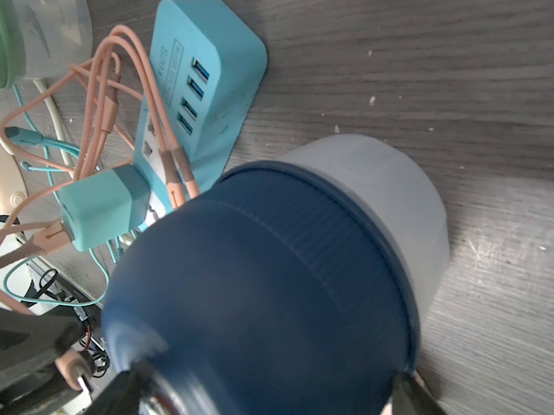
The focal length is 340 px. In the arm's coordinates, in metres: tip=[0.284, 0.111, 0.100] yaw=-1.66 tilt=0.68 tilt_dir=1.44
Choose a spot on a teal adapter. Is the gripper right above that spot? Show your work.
Teal adapter: at (103, 202)
Going straight down, the gripper lands at: (283, 389)
Error right in the picture ≈ -0.155 m
Error up in the picture ≈ -0.005 m, after correcting for the viewing angle (in raw pixels, the point is above the landing spot)
Picture right, in the arm's axes = (cos(yaw), sin(yaw)) = (cos(-1.66), sin(-1.66)) = (-0.089, -0.996)
Picture up, in the arm's axes = (-sin(yaw), cos(yaw)) = (0.996, -0.089)
Move = error right × picture right + error up × picture up = -0.155 × (-0.089, -0.996) + (-0.005) × (0.996, -0.089) = (0.009, 0.155) m
Goal = tip + move = (0.284, 0.111) + (0.009, 0.155) = (0.293, 0.266) m
Length of the move = √(0.009² + 0.155²) = 0.155 m
Lined up (within 0.02 m)? 0.155 ≥ 0.02, so no
